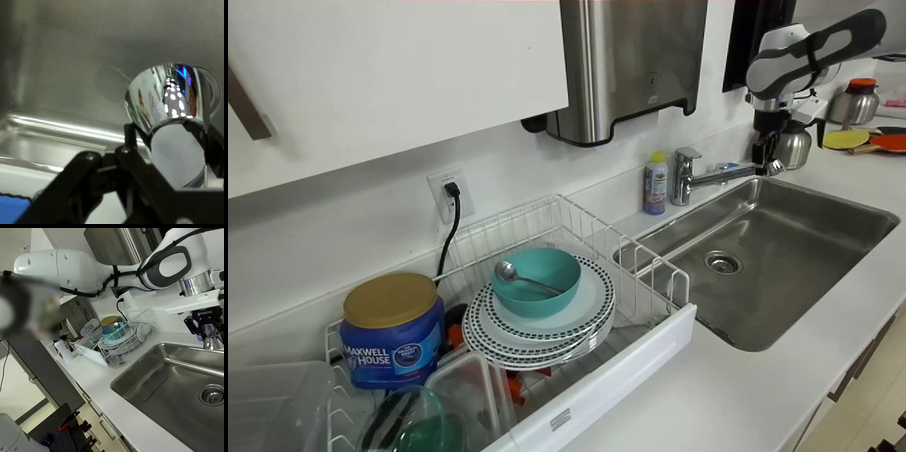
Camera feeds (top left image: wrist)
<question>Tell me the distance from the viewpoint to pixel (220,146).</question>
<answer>13.0 centimetres</answer>
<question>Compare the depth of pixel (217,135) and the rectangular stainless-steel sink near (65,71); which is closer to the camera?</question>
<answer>pixel (217,135)</answer>
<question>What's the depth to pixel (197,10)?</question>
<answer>39.8 centimetres</answer>
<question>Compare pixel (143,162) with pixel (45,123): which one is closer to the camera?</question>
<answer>pixel (143,162)</answer>
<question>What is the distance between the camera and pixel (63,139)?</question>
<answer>44.1 centimetres</answer>
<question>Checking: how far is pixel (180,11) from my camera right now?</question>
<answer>40.2 centimetres</answer>
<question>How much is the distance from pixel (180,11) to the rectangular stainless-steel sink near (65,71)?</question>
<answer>23.8 centimetres</answer>
